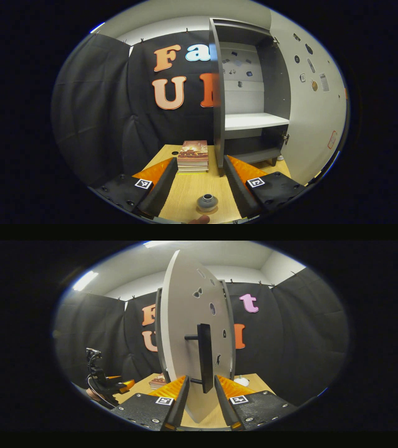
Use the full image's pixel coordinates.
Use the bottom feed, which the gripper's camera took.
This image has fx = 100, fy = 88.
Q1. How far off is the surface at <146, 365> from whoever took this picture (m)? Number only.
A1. 1.123

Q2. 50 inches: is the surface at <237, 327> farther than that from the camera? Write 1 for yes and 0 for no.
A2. 0

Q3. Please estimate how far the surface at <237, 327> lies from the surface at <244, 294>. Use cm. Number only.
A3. 50.1

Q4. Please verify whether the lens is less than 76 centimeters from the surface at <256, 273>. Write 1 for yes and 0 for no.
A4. 0

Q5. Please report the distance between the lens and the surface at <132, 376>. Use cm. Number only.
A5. 100.1

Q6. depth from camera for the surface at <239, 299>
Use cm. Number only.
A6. 102.7

